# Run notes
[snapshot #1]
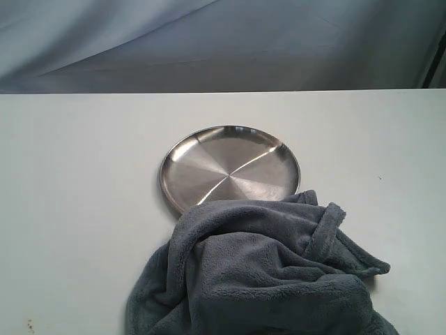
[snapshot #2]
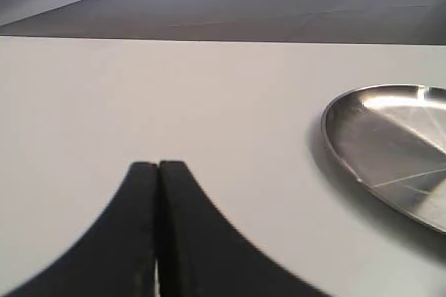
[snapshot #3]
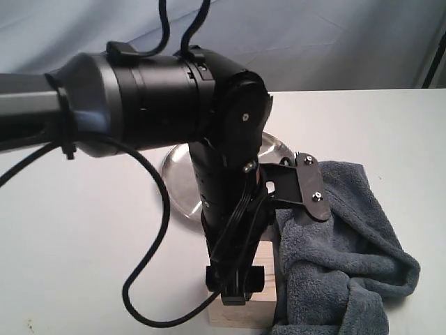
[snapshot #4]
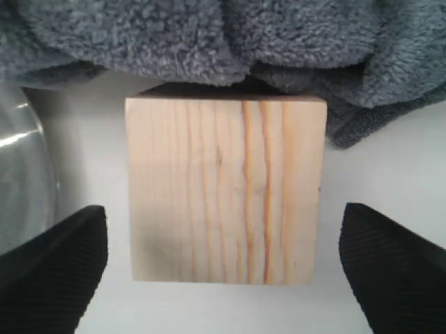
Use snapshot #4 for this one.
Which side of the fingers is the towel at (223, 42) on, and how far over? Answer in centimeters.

left 0.1 cm

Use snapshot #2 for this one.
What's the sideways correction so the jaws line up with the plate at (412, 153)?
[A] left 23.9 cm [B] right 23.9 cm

[B] right 23.9 cm

